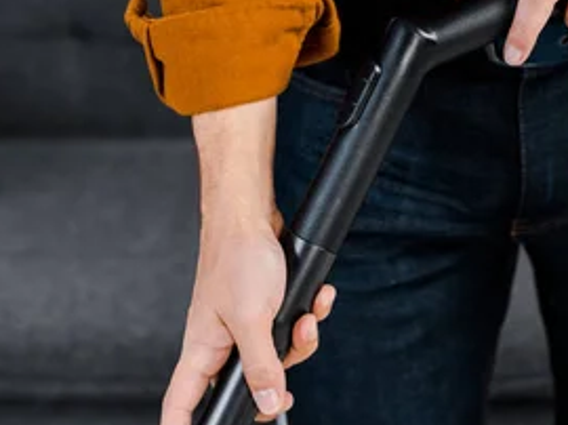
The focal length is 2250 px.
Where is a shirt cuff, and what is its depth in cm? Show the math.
Position in the image: (234, 47)
Edges: (148, 64), (339, 28)
Apparent span = √((339 - 148)² + (64 - 28)²) = 194 px
True span ≈ 12.7 cm
Depth = focal length · true span / apparent span = 2250 · 12.7 / 194 = 147.3 cm
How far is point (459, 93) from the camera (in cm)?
160.3
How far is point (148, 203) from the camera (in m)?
2.610
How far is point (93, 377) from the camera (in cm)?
230.5
